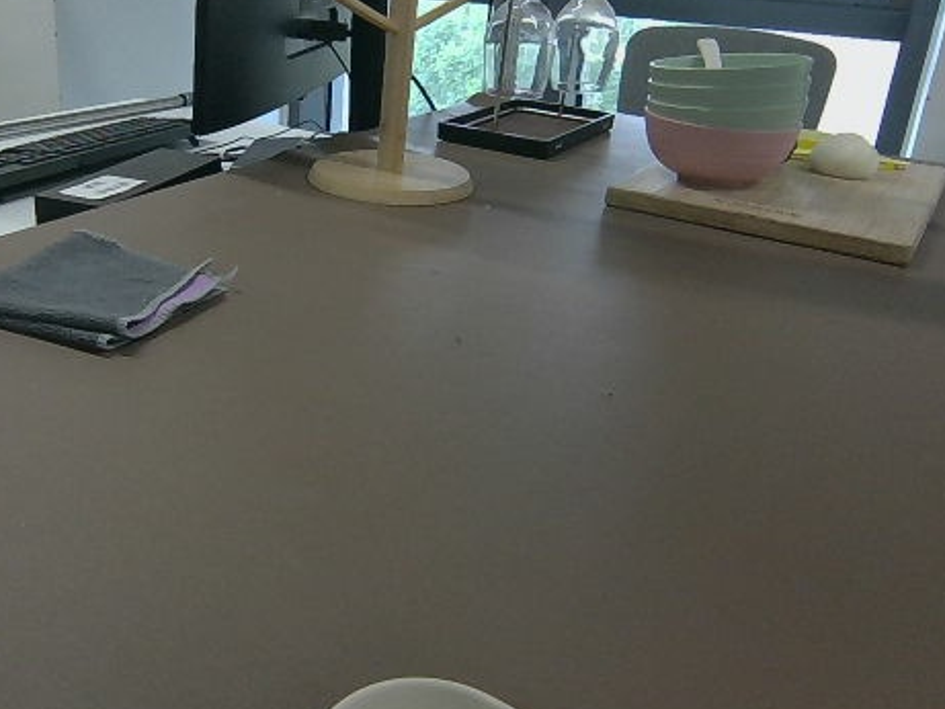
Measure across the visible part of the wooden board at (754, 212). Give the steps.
True size ≈ 23.9 cm
Edges: (634, 210), (929, 215)
Size in the image = √((929 - 634)² + (215 - 210)²) = 295 px
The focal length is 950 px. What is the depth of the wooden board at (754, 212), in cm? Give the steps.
Distance from the camera = focal length · true size / size in the image = 950 · 23.9 / 295 = 77.0 cm
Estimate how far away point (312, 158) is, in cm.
93.6
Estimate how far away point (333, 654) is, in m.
0.314
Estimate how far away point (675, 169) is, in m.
0.845
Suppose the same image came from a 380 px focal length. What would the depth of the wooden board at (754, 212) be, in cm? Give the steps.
Distance from the camera = focal length · true size / size in the image = 380 · 23.9 / 295 = 30.8 cm
